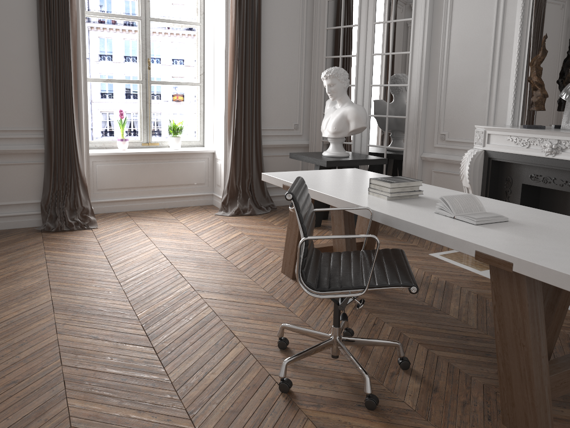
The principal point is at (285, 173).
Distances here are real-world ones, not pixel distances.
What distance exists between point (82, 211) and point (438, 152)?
11.9 feet

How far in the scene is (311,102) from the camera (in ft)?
20.0

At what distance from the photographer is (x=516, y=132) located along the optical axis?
12.9ft

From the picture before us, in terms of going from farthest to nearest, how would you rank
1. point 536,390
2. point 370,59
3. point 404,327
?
point 370,59 > point 404,327 > point 536,390

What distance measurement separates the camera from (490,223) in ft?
7.83

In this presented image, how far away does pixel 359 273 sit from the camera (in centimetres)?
227

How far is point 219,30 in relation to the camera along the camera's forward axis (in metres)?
5.71

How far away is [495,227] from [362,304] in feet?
2.43

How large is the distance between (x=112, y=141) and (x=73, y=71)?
46.8 inches

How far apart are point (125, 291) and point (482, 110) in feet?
11.5

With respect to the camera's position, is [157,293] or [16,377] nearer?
[16,377]

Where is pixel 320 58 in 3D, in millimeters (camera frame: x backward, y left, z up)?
(-5978, -429, 1405)

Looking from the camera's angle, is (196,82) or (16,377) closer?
(16,377)

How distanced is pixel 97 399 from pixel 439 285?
246 cm

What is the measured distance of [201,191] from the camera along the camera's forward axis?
20.0ft

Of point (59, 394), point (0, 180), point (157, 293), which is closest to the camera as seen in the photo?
point (59, 394)

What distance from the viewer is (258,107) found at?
18.9ft

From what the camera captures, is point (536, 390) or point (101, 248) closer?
point (536, 390)

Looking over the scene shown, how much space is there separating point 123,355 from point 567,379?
2.07 m

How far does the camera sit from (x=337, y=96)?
5.00 m

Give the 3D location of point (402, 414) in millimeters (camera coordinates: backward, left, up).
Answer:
(-2102, -503, -1028)

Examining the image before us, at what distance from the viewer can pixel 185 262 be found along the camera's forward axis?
3.98 meters

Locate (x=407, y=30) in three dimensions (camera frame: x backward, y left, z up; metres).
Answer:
(-5.09, -1.26, 1.48)
